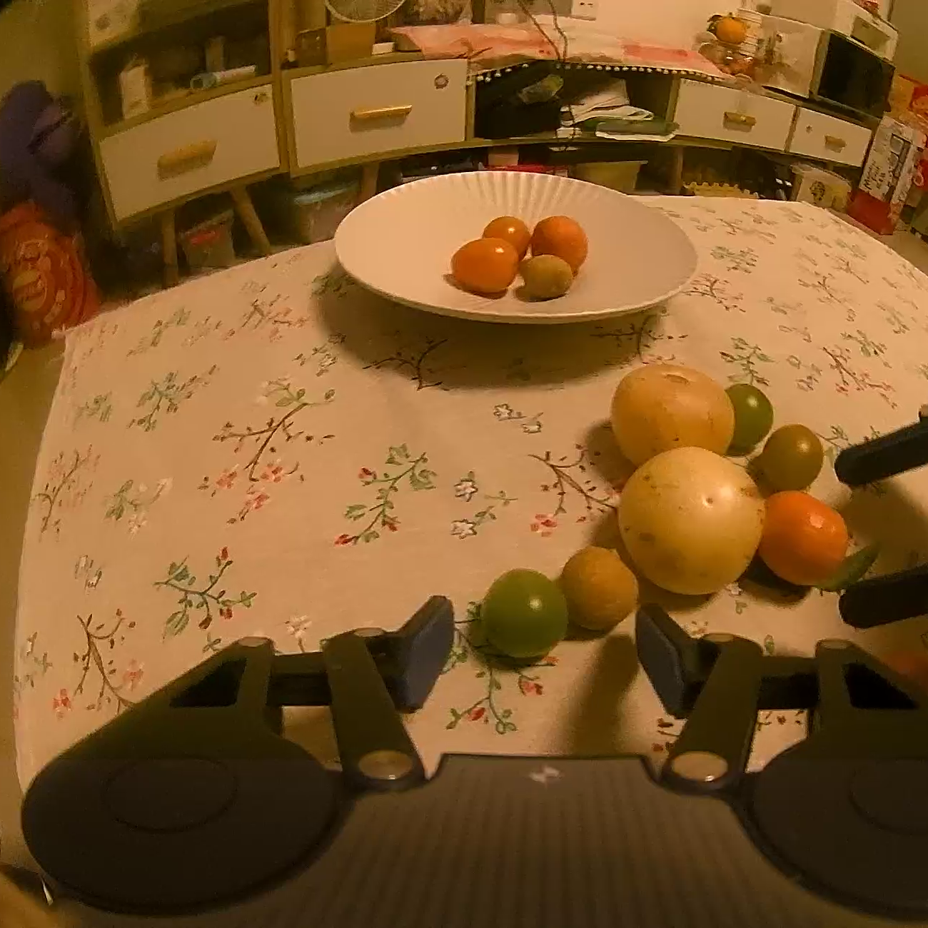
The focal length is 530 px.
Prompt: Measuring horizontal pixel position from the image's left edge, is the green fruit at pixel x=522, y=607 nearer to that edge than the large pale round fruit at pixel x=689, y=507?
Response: Yes.

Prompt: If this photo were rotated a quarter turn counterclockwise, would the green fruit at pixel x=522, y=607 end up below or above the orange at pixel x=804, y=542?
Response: Below.

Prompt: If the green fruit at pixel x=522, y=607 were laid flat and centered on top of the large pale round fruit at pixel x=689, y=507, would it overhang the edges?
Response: No.

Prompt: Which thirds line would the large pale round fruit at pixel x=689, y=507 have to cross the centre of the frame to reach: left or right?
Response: Left.

